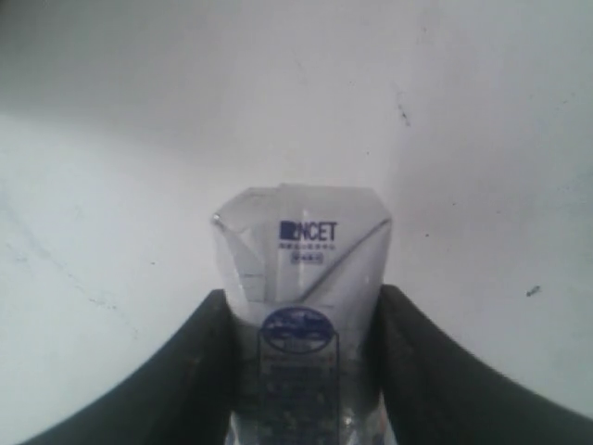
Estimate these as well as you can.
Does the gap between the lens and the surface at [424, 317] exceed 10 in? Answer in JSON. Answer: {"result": false}
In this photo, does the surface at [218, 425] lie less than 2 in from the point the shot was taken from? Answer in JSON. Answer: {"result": false}
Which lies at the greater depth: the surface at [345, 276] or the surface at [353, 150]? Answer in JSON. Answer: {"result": "surface at [353, 150]"}
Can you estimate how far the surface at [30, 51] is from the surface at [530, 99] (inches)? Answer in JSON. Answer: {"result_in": 9.4}
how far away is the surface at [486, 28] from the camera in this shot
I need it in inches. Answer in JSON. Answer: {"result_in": 8.1}
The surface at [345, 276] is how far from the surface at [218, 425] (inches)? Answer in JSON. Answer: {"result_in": 1.6}
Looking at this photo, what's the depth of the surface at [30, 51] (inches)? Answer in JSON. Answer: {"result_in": 8.9}
